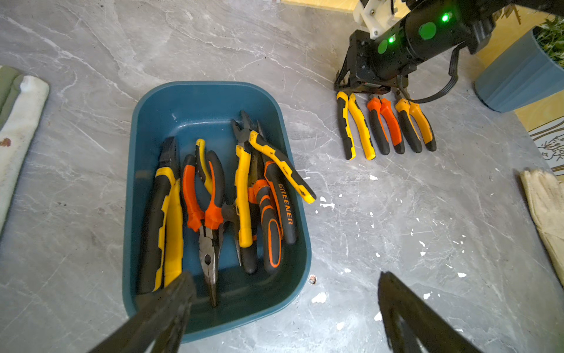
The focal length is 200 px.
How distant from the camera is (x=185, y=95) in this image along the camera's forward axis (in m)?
0.24

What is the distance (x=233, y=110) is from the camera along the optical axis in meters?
0.28

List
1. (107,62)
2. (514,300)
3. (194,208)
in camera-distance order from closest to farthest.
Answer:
(194,208)
(107,62)
(514,300)

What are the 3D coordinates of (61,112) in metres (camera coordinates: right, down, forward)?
(-0.284, -0.069, 0.251)

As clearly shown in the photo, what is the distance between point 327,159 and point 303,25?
0.969 ft

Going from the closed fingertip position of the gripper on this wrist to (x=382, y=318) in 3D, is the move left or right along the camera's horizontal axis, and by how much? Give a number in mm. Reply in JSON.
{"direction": "right", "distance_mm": 45}

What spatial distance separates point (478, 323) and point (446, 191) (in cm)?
18.7

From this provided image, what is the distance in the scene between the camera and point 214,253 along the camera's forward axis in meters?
0.22

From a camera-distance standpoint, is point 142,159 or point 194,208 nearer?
point 142,159

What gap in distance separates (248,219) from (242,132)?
112 mm

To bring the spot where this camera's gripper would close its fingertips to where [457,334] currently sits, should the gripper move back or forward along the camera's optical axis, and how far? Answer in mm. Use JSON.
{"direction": "back", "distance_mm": 37}

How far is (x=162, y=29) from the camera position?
0.33 metres

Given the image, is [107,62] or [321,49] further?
[321,49]

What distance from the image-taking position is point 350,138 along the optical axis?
1.072 feet

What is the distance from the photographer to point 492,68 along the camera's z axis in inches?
18.10

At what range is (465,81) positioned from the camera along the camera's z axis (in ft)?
1.63

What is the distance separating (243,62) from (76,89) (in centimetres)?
23.9

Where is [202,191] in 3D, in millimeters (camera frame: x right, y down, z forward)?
(-105, 25, 256)

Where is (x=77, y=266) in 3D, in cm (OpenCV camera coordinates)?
(-21.5, 9.3, 20.4)

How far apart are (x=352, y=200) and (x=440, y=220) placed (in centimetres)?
16.1

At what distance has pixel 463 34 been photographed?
199 millimetres

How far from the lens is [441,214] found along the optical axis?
335 millimetres

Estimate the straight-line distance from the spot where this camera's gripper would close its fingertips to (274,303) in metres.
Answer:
0.10

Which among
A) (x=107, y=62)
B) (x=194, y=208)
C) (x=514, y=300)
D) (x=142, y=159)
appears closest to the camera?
(x=142, y=159)

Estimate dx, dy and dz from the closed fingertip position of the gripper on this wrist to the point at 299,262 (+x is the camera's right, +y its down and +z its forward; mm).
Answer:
(15, 37, 104)

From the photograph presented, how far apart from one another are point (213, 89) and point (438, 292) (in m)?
0.41
